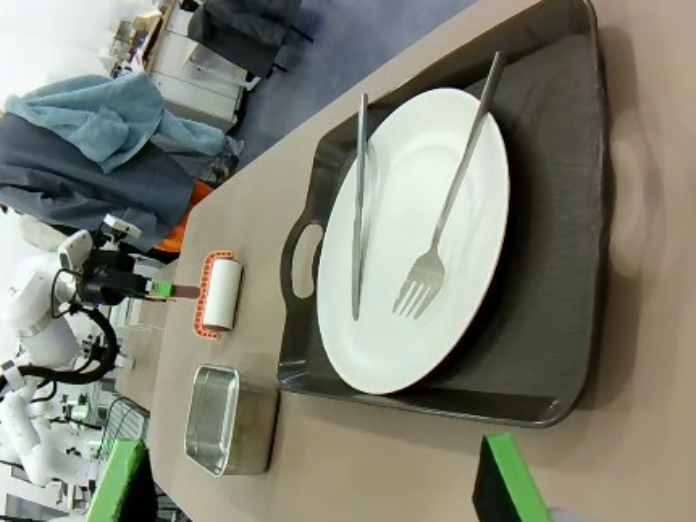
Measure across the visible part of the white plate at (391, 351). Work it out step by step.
Actual size ≈ 25.1 cm
Opposite edges: (355, 387), (471, 98)
Size in the image = √((471 - 355)² + (387 - 98)²) = 311 px
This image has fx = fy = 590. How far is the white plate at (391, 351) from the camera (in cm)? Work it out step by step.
Depth = focal length × actual size / size in the image = 590 × 25.1 / 311 = 47.6 cm
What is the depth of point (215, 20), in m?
3.112
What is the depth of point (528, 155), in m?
0.385
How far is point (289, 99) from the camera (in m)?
3.441
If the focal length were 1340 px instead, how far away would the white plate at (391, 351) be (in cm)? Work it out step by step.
Depth = focal length × actual size / size in the image = 1340 × 25.1 / 311 = 108.1 cm
